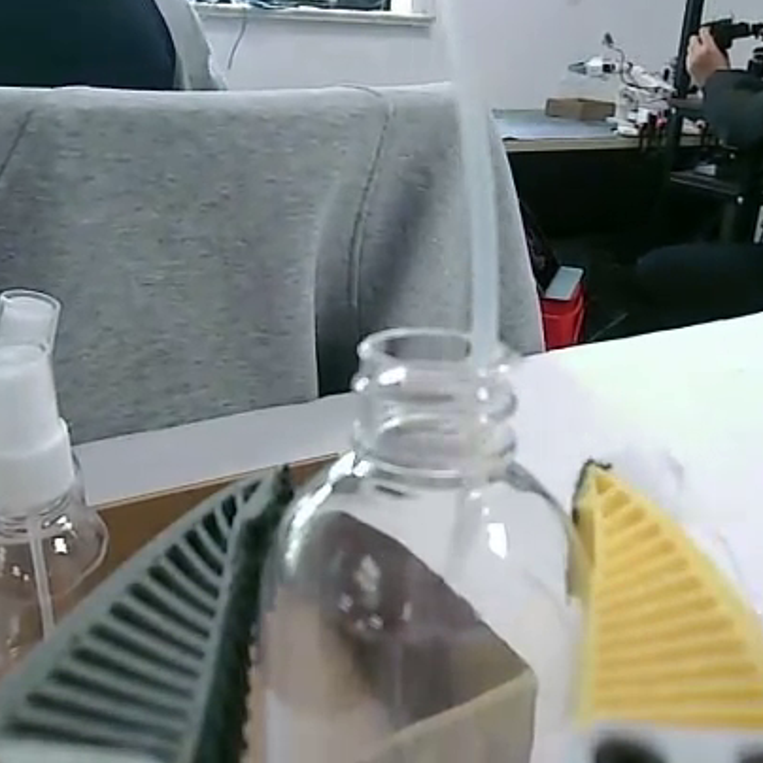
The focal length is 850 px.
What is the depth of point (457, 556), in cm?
10.0
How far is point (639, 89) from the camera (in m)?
2.371
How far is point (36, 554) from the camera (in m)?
0.240
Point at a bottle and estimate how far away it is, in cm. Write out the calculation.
Location: (423, 586)
Edge pixels: (274, 547), (578, 547)
Size in pixels = 578 - 274 = 304 px
Real size ~ 3.8 cm
Distance from the camera = focal length * real size / size in pixels = 850 * 3.8 / 304 = 10.6 cm
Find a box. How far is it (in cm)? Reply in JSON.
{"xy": [473, 718], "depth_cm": 9.8}
